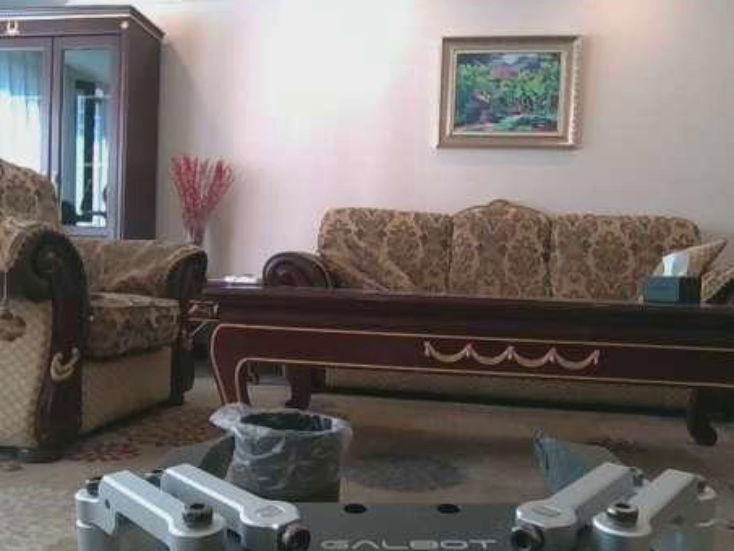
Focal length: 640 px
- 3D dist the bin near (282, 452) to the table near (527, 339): 0.80 m.
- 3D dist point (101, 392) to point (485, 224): 2.24 m.
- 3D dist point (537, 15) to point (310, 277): 2.20 m.
